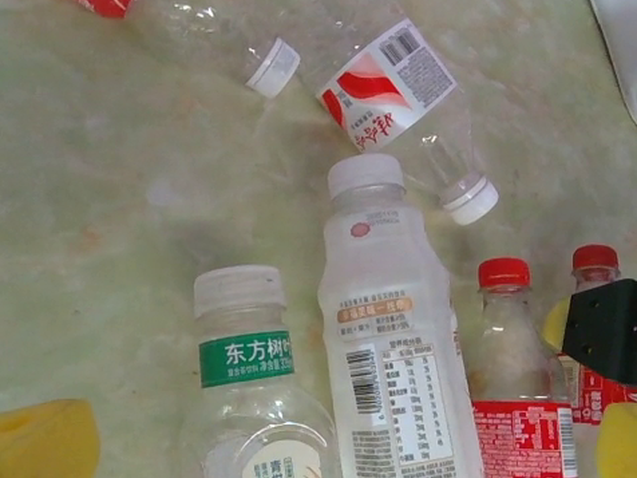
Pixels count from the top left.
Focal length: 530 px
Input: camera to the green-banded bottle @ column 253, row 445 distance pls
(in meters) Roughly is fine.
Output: Maybe 0.20 m.
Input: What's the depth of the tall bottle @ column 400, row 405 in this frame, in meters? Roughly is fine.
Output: Its depth is about 0.23 m.
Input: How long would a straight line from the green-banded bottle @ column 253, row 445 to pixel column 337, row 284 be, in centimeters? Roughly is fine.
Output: approx 8 cm
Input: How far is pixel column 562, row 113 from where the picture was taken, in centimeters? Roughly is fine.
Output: About 45 cm.
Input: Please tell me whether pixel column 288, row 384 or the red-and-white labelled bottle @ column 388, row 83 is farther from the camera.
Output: Probably the red-and-white labelled bottle @ column 388, row 83.
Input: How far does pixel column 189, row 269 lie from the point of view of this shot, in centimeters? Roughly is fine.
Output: Its depth is about 26 cm.
